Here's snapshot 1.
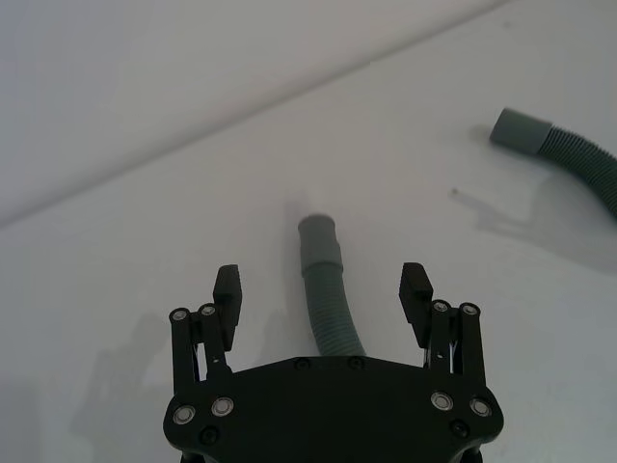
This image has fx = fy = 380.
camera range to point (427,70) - 14.8 inches.
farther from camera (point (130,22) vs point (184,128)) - Point (184,128).
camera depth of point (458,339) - 5.2 inches.
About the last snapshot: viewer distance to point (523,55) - 15.8 inches.
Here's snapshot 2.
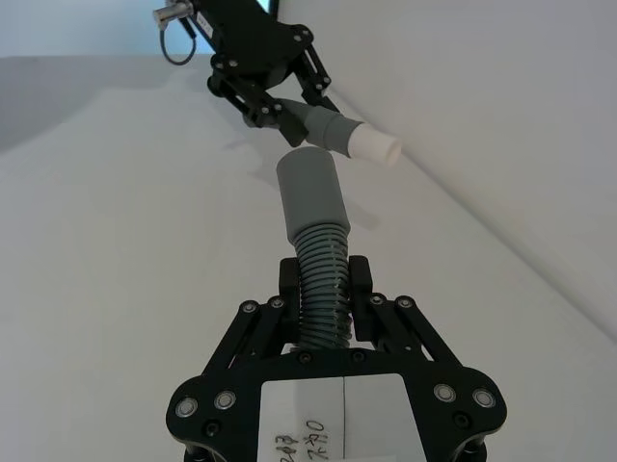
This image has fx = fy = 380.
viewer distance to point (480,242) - 15.9 inches.
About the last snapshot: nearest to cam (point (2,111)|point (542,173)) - Point (542,173).
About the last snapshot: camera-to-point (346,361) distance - 4.6 inches.
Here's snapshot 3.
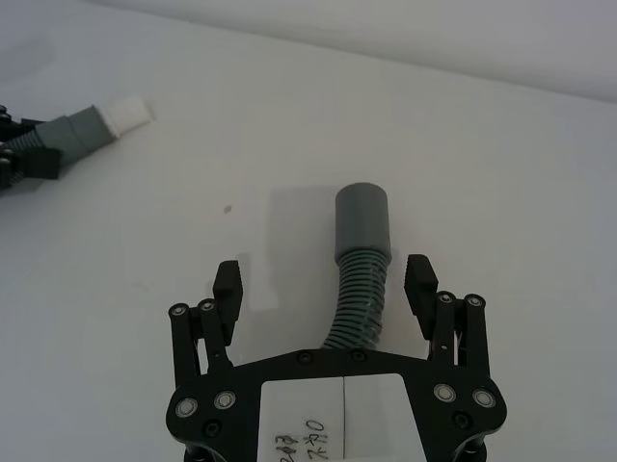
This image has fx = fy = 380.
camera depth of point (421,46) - 10.8 inches.
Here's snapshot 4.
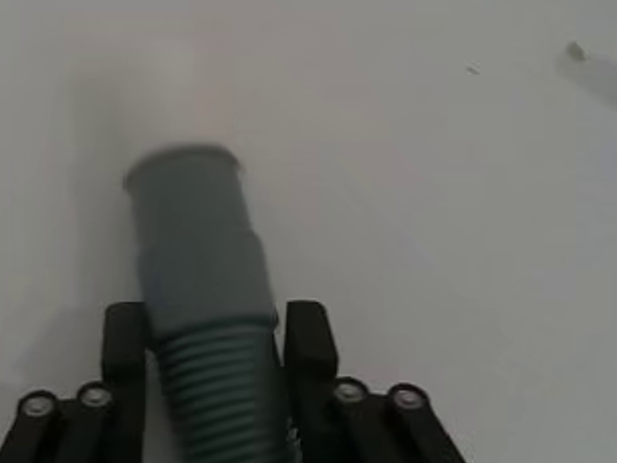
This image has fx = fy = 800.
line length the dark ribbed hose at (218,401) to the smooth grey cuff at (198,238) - 1.3 inches.
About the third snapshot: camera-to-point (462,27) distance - 10.0 inches.
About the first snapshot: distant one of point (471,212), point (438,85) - Point (438,85).
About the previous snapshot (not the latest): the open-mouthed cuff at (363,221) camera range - 6.5 inches.
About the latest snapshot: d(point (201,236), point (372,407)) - 1.9 inches.
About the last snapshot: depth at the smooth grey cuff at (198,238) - 6.5 inches.
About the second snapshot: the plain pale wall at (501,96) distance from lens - 15.8 inches.
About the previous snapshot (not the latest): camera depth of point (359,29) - 11.2 inches.
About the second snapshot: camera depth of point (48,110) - 18.3 inches.
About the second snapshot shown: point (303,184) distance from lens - 6.7 inches.
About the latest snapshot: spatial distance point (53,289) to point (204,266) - 1.3 inches.
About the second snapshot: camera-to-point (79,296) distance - 10.8 inches.
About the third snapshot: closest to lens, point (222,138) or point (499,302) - Point (499,302).
